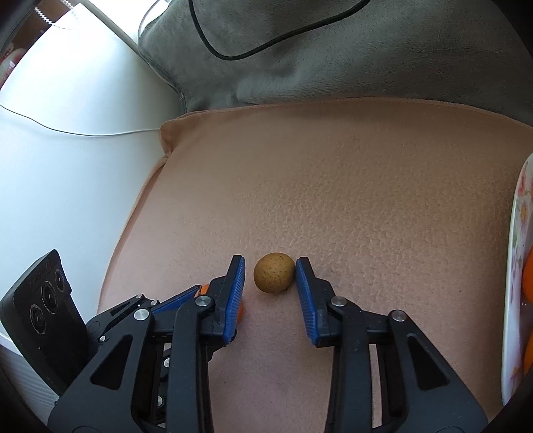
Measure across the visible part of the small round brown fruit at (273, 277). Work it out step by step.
Actual size ~ 2.7 cm
Opposite edges: (273, 294), (275, 252)
Size in the image = sqrt((275 - 273)**2 + (294 - 252)**2) = 42 px
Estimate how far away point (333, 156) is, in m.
0.15
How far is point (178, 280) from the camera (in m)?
0.18
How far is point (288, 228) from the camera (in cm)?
14.8
